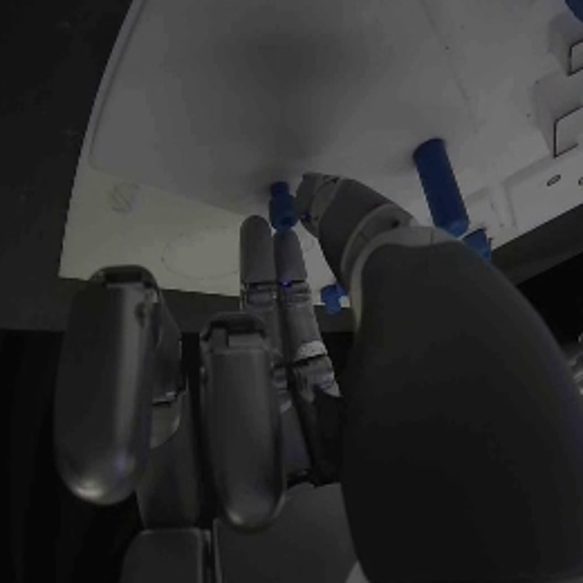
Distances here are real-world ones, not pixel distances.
range the spot at pixel x=413, y=48 to the spot at pixel x=241, y=124 = 6.1 cm
the spot at pixel x=505, y=126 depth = 13.2 cm
depth reading for the spot at pixel x=566, y=41 = 7.3 cm
farther of the spot at pixel x=115, y=137 and the spot at pixel x=436, y=178 = The spot at pixel x=436, y=178
the spot at pixel x=413, y=48 depth estimate = 8.2 cm
depth at the spot at pixel x=241, y=124 = 9.9 cm
range to the spot at pixel x=478, y=63 = 9.8 cm
line length the spot at pixel x=478, y=63 to the spot at pixel x=115, y=137 = 14.0 cm
